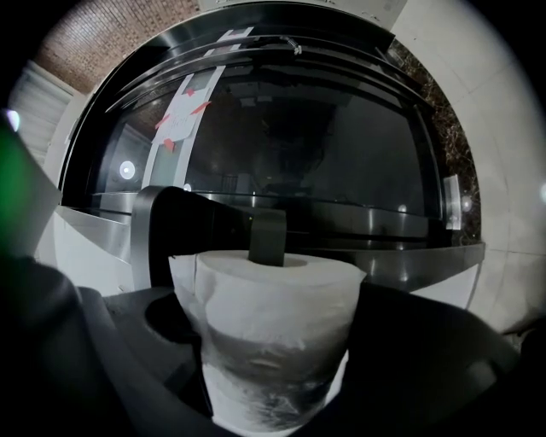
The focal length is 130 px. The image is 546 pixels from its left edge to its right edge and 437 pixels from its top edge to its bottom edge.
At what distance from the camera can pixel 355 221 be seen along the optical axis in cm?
35.9

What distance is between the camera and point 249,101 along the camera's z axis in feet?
1.30

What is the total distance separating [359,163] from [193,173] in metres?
0.57

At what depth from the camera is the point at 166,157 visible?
0.40 m

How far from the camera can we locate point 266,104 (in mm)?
394

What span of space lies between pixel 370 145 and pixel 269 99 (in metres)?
0.42

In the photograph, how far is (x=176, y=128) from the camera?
1.312 ft

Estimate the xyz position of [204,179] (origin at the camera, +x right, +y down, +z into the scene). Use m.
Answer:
(-0.232, -0.128, 0.388)

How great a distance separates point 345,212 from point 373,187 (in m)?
0.15

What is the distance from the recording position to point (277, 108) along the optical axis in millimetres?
391

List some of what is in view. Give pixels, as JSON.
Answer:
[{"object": "dark wall holder", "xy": [162, 230]}, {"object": "white toilet paper roll", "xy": [274, 316]}]

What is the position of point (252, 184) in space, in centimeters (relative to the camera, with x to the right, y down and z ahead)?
(-6.5, -10.1, 38.2)

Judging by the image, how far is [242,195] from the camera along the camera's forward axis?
0.38m

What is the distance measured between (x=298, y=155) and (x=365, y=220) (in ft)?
0.97

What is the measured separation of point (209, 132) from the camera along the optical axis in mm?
395
